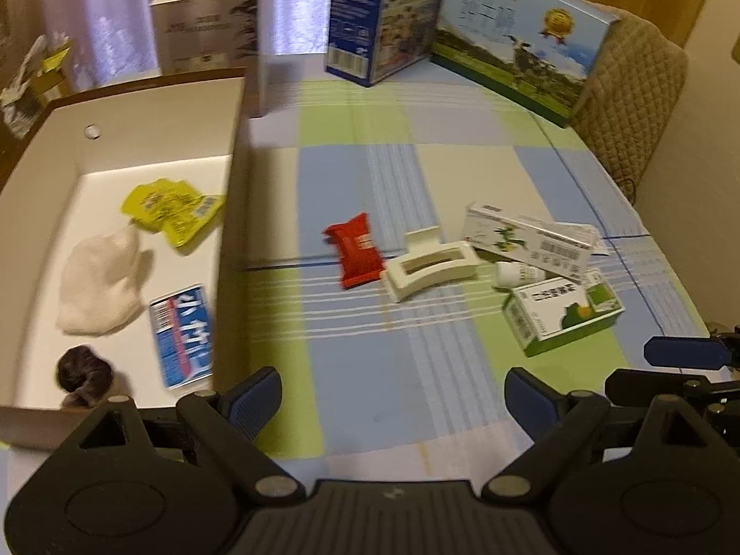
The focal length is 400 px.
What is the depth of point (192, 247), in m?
0.343
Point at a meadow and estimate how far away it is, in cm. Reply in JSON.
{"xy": [551, 100], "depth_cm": 55.4}
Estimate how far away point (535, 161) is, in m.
0.505
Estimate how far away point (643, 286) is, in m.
0.402
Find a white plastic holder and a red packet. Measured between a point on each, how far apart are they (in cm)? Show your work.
White plastic holder: pixel (431, 271), depth ≈ 34.0 cm
Red packet: pixel (356, 250), depth ≈ 34.9 cm
Offset in the image plane ≈ 6.7 cm
Depth offset = 34.9 − 34.0 = 0.9 cm
Straight-line distance = √(offset in the image plane² + depth offset²) = √(6.7² + 0.9²) = 6.8 cm
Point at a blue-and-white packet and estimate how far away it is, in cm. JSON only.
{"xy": [183, 335], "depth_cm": 26.0}
